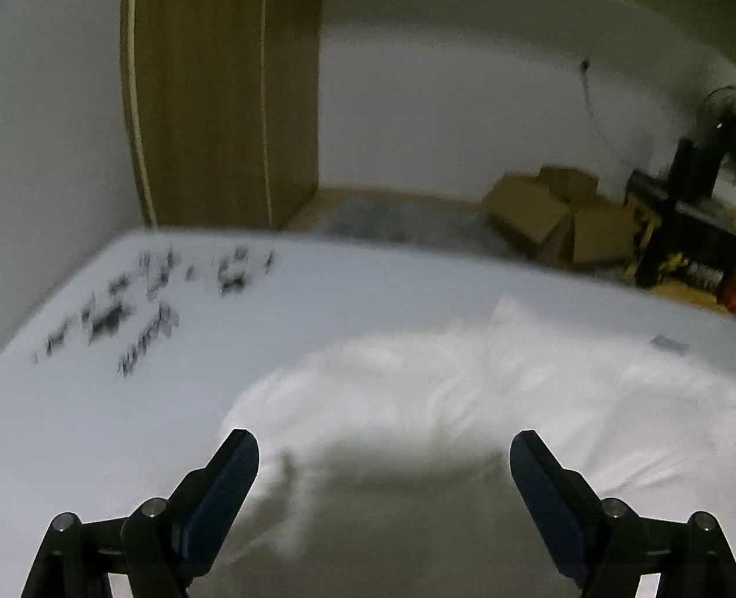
Prompt: Compare the depth of the spot at x=175, y=198 and the pale blue bed located at x=99, y=410. Which is farther?
Response: The spot at x=175, y=198.

Prompt: Camera-to-spot at x=572, y=355 range, in centimetres?
Response: 22.8 centimeters.

Prompt: Can you tell me whether the spot at x=688, y=289 or the spot at x=533, y=556 is closer to the camera?
Response: The spot at x=533, y=556.

Prompt: Camera distance of the wooden wardrobe located at x=221, y=83, in centimetres?
Response: 72.3 centimeters.

